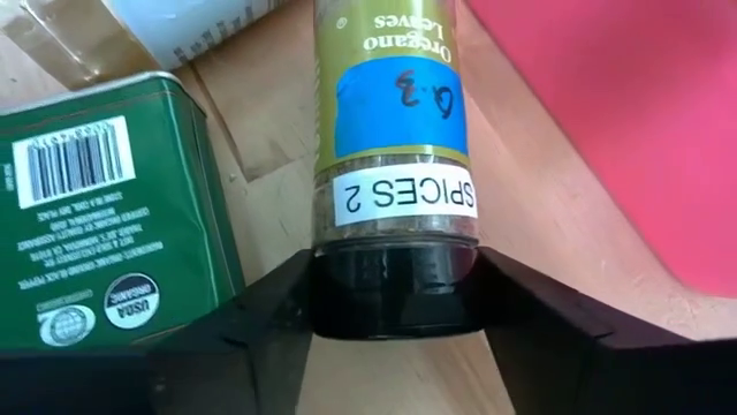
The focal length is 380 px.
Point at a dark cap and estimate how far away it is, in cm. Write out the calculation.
Pixel: (395, 291)
Endpoints: (393, 240), (396, 338)
Span in pixels = √((396 - 393)² + (338 - 240)²) = 98 px
Actual span ≈ 2.2 cm
Depth = focal length × actual span / span in pixels = 380 × 2.2 / 98 = 8.5 cm
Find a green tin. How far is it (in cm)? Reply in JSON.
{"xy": [98, 219], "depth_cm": 9.4}
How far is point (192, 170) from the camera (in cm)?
10.2
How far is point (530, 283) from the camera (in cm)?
8.0
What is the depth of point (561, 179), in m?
0.142
